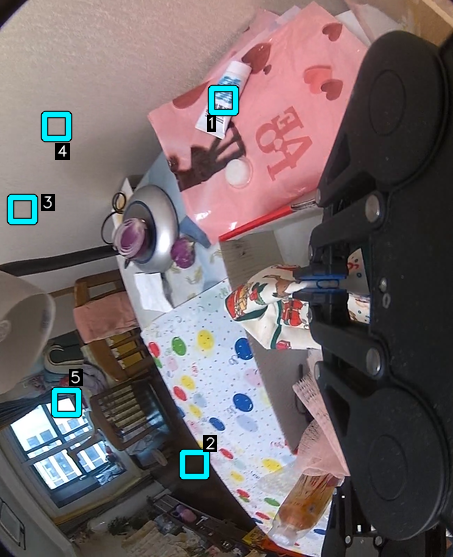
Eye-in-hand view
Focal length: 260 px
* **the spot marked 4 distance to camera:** 0.272 metres
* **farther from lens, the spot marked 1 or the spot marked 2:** The spot marked 2
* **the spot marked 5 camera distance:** 3.374 metres
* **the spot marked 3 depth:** 0.378 metres
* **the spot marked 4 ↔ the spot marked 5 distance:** 4.654 metres
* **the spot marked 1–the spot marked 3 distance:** 0.438 metres
